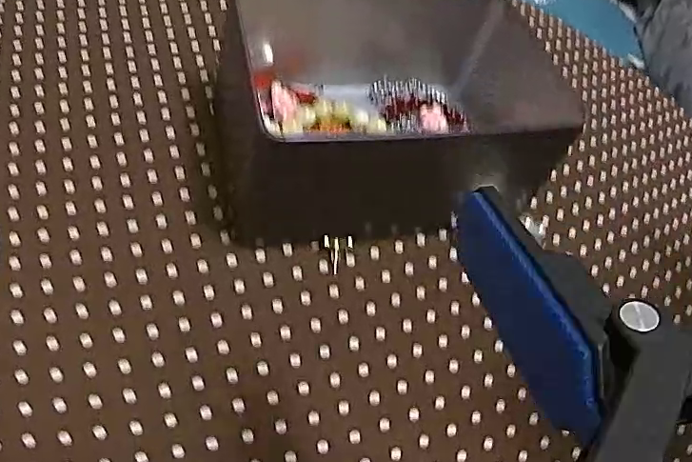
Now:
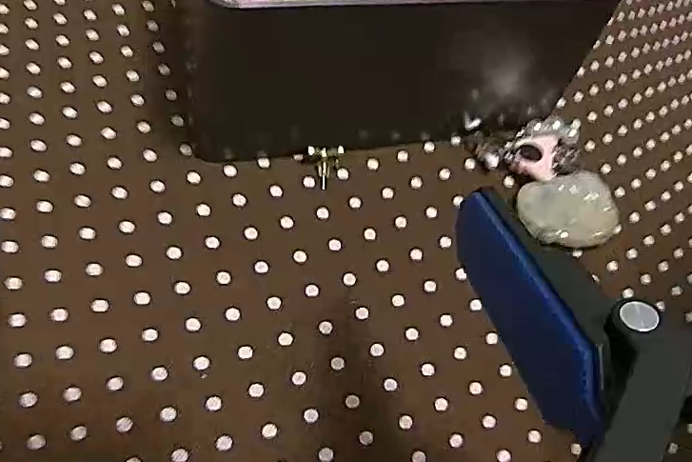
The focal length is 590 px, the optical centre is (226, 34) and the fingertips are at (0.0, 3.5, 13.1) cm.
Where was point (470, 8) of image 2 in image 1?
[461, 137]
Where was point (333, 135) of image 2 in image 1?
[345, 230]
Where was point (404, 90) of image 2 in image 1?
[404, 198]
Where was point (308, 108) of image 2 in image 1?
[328, 210]
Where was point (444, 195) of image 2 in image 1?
[431, 280]
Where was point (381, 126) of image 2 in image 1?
[382, 221]
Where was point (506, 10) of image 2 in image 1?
[491, 138]
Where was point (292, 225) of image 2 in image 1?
[309, 300]
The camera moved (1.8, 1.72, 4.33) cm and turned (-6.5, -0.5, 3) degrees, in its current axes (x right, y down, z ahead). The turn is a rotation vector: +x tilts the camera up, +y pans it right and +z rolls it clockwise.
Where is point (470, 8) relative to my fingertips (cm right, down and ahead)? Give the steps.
Match in image 1: (461, 137)
Lens distortion: too large to triangulate
Estimated depth: about 15.3 cm
Right of the camera: about 6.8 cm
Down from the camera: about -0.7 cm
From the fingertips = (right, down, depth) - fingertips = (6.8, -0.7, 15.3) - (0.0, 3.5, 13.1) = (6.8, -4.2, 2.2) cm
Between the fingers? no
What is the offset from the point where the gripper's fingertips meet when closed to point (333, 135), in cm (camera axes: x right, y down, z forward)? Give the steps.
Match in image 1: (345, 230)
Lens distortion: too large to triangulate
Estimated depth: about 18.7 cm
Right of the camera = (x - centre x) * depth / focal length = (333 - 226) * 18.7 / 590 = 3.4 cm
Down from the camera = (y - centre y) * depth / focal length = (135 - 34) * 18.7 / 590 = 3.2 cm
From the fingertips = (right, down, depth) - fingertips = (3.4, 3.2, 18.7) - (0.0, 3.5, 13.1) = (3.4, -0.3, 5.6) cm
Between the fingers? no
